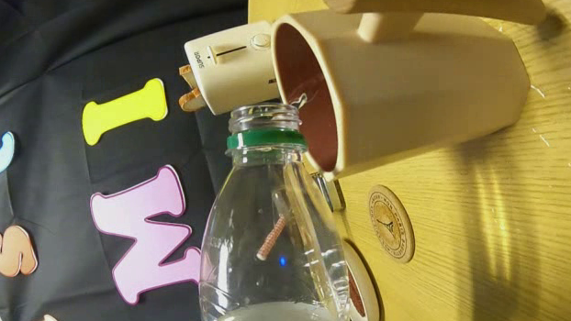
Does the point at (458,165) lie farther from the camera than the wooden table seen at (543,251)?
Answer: Yep
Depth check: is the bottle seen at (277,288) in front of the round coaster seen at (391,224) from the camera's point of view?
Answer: Yep
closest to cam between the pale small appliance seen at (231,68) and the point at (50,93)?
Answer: Pretty sure it's the pale small appliance seen at (231,68).
